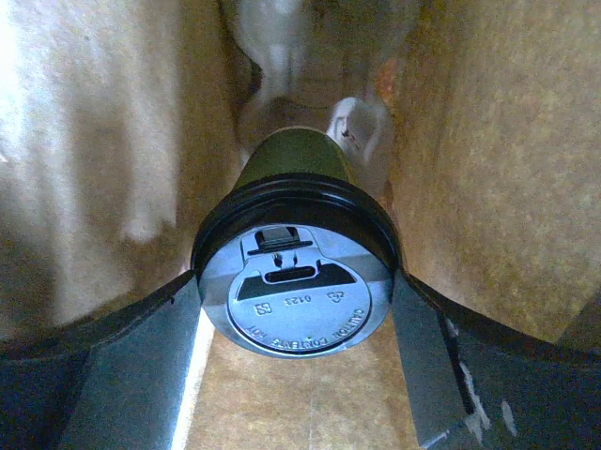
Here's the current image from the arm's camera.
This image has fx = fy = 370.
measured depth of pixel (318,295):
10.1 centimetres.
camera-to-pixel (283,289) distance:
10.1 centimetres.
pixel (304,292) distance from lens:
10.1 centimetres.
